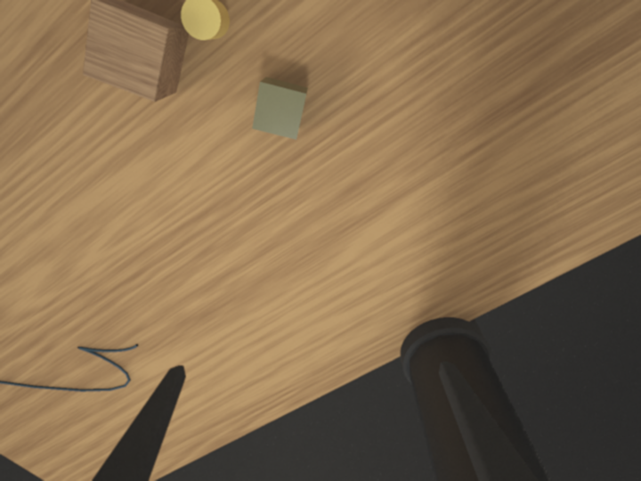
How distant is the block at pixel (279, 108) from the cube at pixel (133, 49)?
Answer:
Around 10 centimetres, point to point.
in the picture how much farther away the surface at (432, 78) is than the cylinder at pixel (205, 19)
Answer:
It's 4 centimetres farther away.
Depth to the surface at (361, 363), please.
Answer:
I'd estimate 44 centimetres.
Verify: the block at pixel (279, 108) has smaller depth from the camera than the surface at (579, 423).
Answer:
yes
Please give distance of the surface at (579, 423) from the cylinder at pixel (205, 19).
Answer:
Straight line: 219 centimetres.
